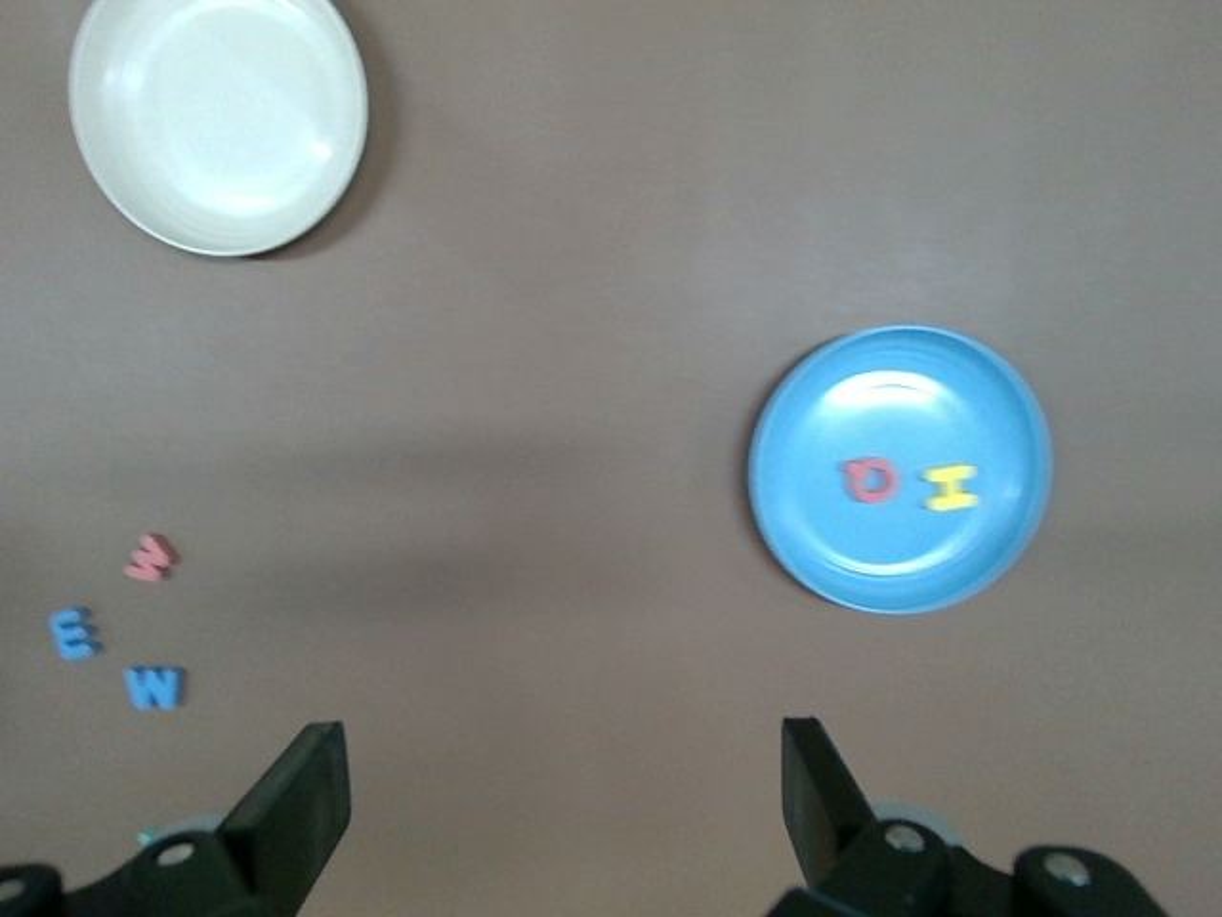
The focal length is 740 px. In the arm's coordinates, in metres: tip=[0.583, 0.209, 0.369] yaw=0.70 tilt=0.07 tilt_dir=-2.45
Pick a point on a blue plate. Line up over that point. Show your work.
Blue plate: at (902, 469)
Where the gripper would land: (630, 484)
Gap right in the picture ≈ 0.191 m
Gap up in the picture ≈ 0.011 m
Picture right, in the arm's axes = (cos(yaw), sin(yaw)) = (cos(0.70), sin(0.70)) = (0.765, 0.644)
Picture up, in the arm's axes = (-sin(yaw), cos(yaw)) = (-0.644, 0.765)
Move = gap right × picture right + gap up × picture up = 0.191 × (0.765, 0.644) + 0.011 × (-0.644, 0.765) = (0.139, 0.131) m
New position = tip + move = (0.583, 0.209) + (0.139, 0.131) = (0.722, 0.340) m
Length of the move = √(0.139² + 0.131²) = 0.191 m
Already lined up (within 0.02 m)? 0.191 ≥ 0.02, so no
